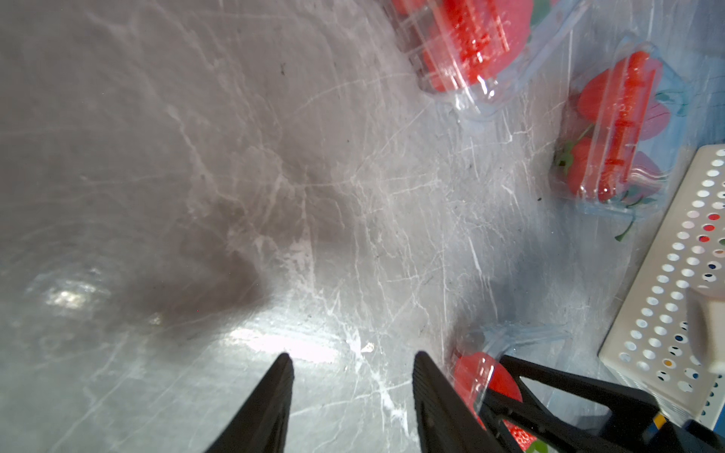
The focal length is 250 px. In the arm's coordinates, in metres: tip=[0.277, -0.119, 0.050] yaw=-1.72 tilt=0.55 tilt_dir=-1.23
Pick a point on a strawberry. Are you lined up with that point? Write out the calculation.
Strawberry: at (484, 29)
Spot straight below the gripper: (321, 316)
Offset right in the image ≈ 0.052 m
Offset up in the image ≈ 0.114 m
Image right, in the arm's axes = (cos(yaw), sin(yaw)) = (cos(-1.72), sin(-1.72)) = (-0.149, -0.989)
Image up, in the arm's axes = (-sin(yaw), cos(yaw)) = (0.989, -0.149)
Move = offset right × image right + offset up × image up = 0.052 × (-0.149, -0.989) + 0.114 × (0.989, -0.149) = (0.105, -0.068) m
New position = tip + move = (0.277, -0.119) + (0.105, -0.068) = (0.382, -0.187) m
Length of the move = √(0.105² + (-0.068)²) = 0.125 m
Lined up (within 0.02 m)? 0.125 ≥ 0.02, so no
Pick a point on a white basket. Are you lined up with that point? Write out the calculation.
White basket: at (645, 351)
Spot straight below the gripper: (321, 316)
Offset right in the image ≈ 0.381 m
Offset up in the image ≈ -0.135 m
Image right, in the arm's axes = (cos(yaw), sin(yaw)) = (cos(-1.72), sin(-1.72)) = (-0.149, -0.989)
Image up, in the arm's axes = (-sin(yaw), cos(yaw)) = (0.989, -0.149)
Move = offset right × image right + offset up × image up = 0.381 × (-0.149, -0.989) + (-0.135) × (0.989, -0.149) = (-0.190, -0.357) m
New position = tip + move = (0.277, -0.119) + (-0.190, -0.357) = (0.087, -0.476) m
Length of the move = √((-0.190)² + (-0.357)²) = 0.404 m
Lined up (within 0.02 m)? 0.404 ≥ 0.02, so no
